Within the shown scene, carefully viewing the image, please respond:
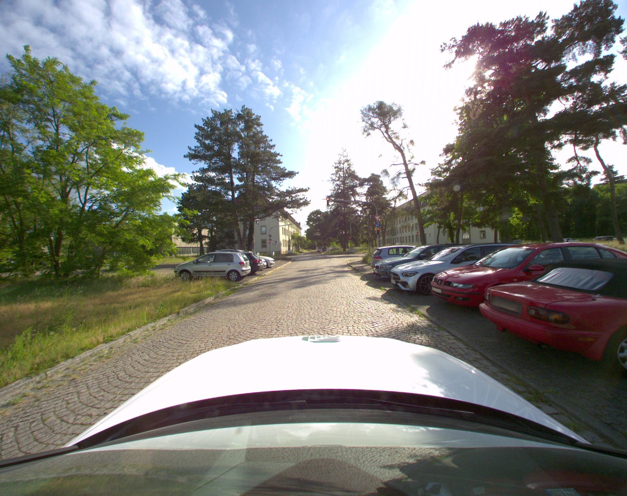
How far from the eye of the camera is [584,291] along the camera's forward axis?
2948 millimetres

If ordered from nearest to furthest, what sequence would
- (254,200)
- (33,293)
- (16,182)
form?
(33,293) < (16,182) < (254,200)

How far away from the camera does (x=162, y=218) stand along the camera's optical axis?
36.5 feet

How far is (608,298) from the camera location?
2.72 metres

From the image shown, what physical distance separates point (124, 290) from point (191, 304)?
4610 millimetres

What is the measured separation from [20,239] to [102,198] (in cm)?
437

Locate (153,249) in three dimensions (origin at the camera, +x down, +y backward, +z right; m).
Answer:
(0.12, -11.50, -8.09)

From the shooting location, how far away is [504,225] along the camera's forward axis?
2403 centimetres

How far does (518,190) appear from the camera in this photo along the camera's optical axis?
1235 cm

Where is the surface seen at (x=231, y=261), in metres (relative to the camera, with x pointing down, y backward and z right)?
(0.76, -12.00, -4.42)

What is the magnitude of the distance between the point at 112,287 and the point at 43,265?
639 centimetres

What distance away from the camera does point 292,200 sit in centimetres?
3086

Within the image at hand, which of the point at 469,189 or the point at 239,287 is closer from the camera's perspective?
the point at 239,287

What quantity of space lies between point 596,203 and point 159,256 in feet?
368

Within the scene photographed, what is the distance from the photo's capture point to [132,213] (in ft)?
36.9

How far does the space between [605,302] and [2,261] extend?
1832 cm

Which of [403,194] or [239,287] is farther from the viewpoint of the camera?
[403,194]

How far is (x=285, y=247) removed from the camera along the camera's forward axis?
2709 inches

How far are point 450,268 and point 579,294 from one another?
320 centimetres

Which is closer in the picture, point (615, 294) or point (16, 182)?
point (615, 294)

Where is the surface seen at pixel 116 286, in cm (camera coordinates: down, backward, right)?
(162, -964, -829)

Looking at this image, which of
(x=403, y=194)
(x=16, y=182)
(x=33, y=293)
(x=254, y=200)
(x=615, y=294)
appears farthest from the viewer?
(x=254, y=200)

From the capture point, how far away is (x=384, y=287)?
8748 mm
